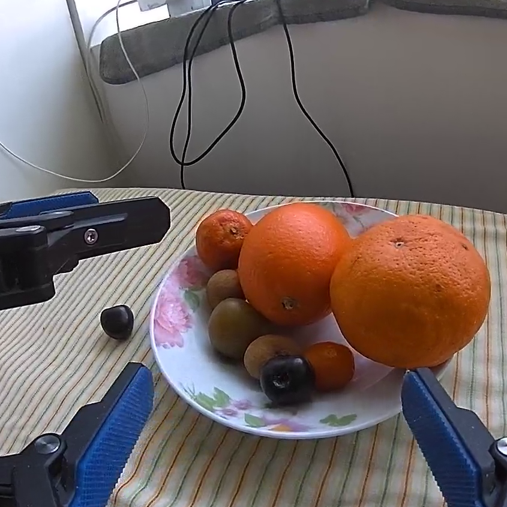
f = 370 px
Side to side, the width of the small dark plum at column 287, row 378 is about 25 millimeters.
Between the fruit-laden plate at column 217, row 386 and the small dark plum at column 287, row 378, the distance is 39 millimeters.
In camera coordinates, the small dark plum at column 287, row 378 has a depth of 160 millimeters.
